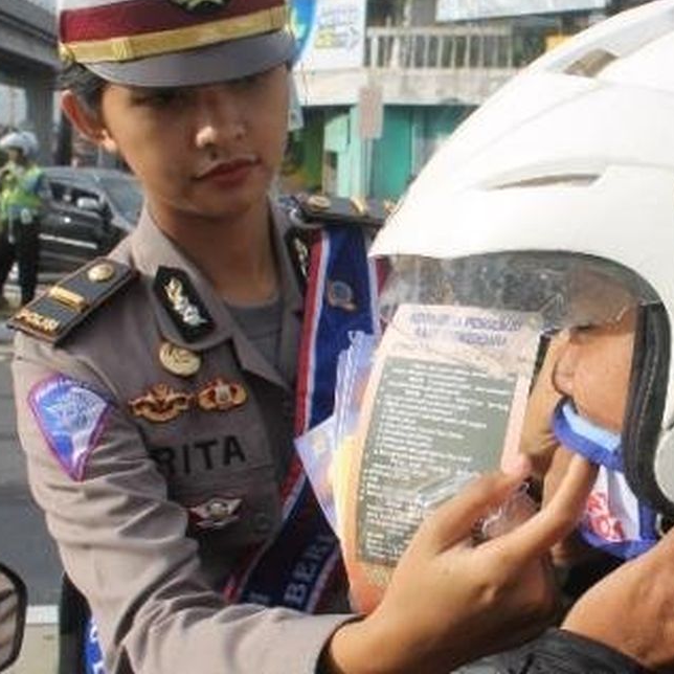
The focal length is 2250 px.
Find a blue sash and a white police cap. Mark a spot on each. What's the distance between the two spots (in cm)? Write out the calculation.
Blue sash: pixel (314, 402), depth ≈ 226.2 cm
White police cap: pixel (174, 1), depth ≈ 225.6 cm
Offset in the image plane ≈ 42.6 cm
Depth offset = 226.2 - 225.6 = 0.6 cm
Straight-line distance = √(offset in the image plane² + depth offset²) = √(42.6² + 0.6²) = 42.6 cm
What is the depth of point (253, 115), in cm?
235.1
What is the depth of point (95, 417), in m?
2.160
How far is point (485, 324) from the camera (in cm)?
187.3
